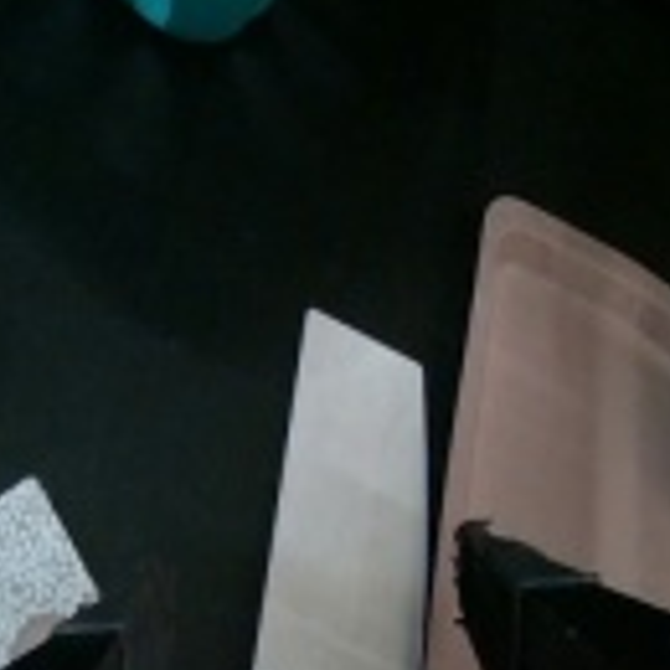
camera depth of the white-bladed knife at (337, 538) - 237mm
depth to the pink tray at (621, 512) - 282mm
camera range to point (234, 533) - 227mm
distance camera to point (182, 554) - 218mm
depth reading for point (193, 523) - 223mm
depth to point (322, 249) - 280mm
